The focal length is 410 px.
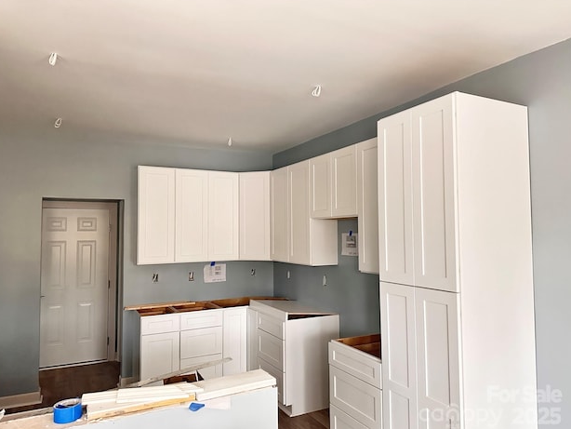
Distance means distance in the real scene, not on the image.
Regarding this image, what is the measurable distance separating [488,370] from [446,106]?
143 centimetres

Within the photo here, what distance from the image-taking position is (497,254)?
7.45 feet

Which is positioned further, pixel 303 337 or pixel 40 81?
pixel 303 337

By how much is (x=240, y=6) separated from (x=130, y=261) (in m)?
3.42

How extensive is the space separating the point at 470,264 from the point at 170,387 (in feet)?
5.22

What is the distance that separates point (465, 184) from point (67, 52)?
2.36 meters

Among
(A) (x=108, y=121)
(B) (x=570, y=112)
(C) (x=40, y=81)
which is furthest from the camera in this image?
(A) (x=108, y=121)

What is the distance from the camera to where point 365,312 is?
365 centimetres

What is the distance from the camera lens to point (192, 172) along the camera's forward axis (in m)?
4.62

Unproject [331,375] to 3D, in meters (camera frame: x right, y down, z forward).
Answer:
(0.35, 1.22, 3.11)

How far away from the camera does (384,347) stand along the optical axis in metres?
2.61

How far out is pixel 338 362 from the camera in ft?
10.0

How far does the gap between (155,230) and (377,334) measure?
8.25ft

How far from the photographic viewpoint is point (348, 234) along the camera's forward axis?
390 cm

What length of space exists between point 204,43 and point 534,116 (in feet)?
6.36

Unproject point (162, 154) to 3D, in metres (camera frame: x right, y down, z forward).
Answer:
(-1.43, -0.70, 4.79)

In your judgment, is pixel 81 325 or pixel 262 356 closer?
pixel 262 356

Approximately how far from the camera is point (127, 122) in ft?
12.6

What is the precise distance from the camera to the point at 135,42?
7.39 ft

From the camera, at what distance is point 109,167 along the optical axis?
14.9ft

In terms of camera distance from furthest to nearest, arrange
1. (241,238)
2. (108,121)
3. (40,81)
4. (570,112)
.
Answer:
1. (241,238)
2. (108,121)
3. (40,81)
4. (570,112)

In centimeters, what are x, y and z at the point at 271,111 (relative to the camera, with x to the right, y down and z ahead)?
(-12, -89, 355)
